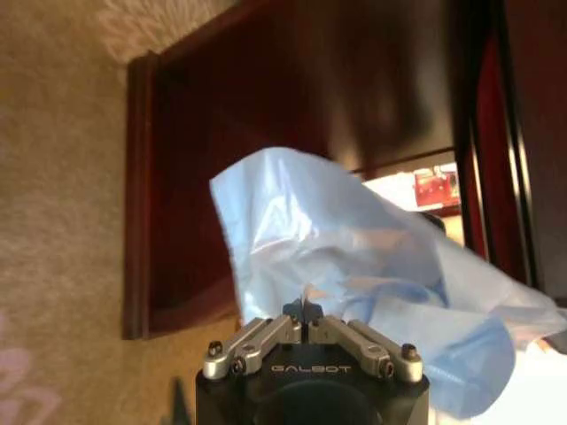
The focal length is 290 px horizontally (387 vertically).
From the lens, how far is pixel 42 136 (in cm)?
47.7

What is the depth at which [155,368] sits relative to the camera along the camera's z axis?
0.62m

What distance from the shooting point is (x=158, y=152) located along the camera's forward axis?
0.58m

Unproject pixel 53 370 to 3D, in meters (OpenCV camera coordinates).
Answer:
(-0.377, 0.188, 0.458)

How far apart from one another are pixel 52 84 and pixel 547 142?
2.383 ft

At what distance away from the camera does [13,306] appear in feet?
1.39

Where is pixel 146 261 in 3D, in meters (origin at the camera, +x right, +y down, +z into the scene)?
(-0.272, 0.068, 0.551)

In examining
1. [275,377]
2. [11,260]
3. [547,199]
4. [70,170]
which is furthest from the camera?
[70,170]

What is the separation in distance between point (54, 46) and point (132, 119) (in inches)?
5.75

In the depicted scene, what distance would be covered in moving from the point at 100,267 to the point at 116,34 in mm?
369

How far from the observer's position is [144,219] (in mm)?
559

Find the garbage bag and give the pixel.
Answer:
(354, 266)

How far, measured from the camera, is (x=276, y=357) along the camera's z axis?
141 millimetres

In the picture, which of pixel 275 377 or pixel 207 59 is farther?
pixel 207 59

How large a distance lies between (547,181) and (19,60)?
0.74 meters

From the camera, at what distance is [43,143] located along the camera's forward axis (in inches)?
18.78

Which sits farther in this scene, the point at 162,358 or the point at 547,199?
the point at 162,358

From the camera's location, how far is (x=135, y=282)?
1.815 feet
